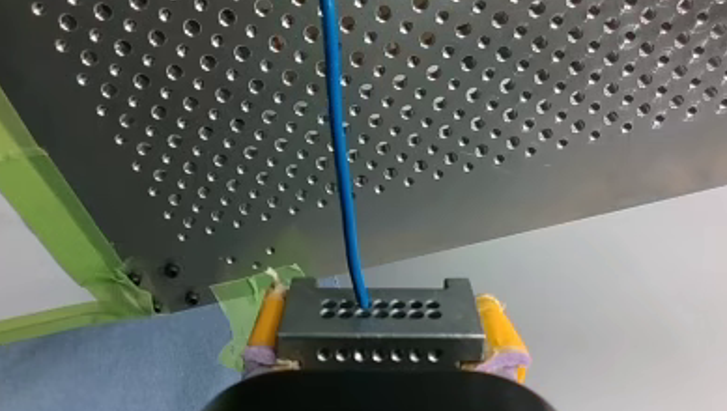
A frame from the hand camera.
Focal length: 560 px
Question: Is the spot at column 587, row 361 or is the connector at column 380, row 339 the farther one from the camera?
Answer: the spot at column 587, row 361

Question: Distance from camera to the spot at column 240, row 42: does it exceed 58 centimeters?
Answer: no

Question: Depth to the spot at column 630, row 376, please.
Answer: That's 53.5 centimeters.

